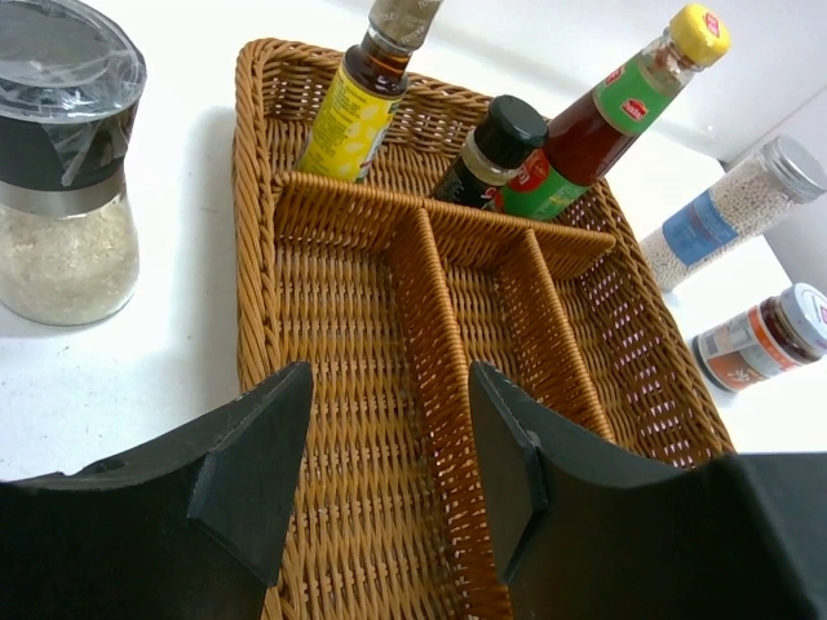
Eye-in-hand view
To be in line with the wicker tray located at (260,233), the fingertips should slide 65 millimeters to the left.
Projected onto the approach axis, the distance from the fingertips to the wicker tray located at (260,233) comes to 105 millimeters.
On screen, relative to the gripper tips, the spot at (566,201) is higher.
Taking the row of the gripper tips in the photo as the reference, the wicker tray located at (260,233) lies above it.
